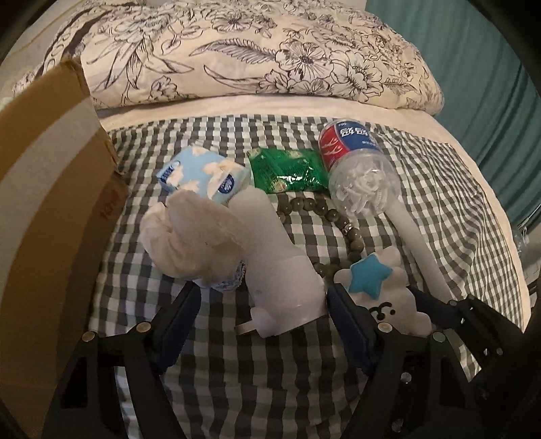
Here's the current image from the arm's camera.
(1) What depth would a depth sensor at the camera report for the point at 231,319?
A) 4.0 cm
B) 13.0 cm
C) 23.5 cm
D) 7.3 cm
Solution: B)
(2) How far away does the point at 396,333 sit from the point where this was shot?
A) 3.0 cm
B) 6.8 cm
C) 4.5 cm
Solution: B)
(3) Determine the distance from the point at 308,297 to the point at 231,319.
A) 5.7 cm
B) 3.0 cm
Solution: A)
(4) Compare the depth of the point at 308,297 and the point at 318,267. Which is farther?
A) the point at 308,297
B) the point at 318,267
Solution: B)
